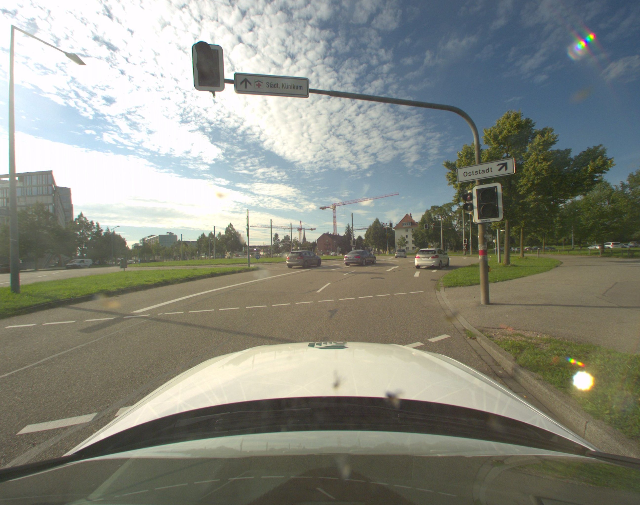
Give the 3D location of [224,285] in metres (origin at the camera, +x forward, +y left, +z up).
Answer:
(11.01, 4.60, -1.55)

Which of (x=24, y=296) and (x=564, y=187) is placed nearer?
(x=24, y=296)

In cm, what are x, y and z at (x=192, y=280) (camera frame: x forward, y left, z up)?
(1283, 705, -159)

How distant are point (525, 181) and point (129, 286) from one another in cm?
1980

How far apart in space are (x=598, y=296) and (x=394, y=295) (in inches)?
210

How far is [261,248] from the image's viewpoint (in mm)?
30543

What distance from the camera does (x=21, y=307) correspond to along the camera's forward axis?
640 centimetres

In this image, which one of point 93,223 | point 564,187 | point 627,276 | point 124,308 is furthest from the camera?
point 93,223

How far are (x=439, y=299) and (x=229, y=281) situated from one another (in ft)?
31.7

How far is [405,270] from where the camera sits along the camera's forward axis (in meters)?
17.1

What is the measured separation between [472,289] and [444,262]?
10318 mm

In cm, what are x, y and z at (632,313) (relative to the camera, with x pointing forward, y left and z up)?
(489, -630, -127)

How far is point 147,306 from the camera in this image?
22.5 feet

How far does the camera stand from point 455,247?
6580cm

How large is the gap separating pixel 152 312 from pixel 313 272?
11.3 metres

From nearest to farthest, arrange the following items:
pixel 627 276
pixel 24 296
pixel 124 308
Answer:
1. pixel 124 308
2. pixel 24 296
3. pixel 627 276

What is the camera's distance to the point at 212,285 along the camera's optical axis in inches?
422

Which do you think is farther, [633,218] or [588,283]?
[633,218]

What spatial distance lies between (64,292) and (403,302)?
36.9ft

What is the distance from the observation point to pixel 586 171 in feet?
38.5

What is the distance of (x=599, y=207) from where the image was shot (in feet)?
86.2

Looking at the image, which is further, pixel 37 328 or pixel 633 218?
pixel 633 218

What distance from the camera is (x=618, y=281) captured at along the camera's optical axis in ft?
27.6
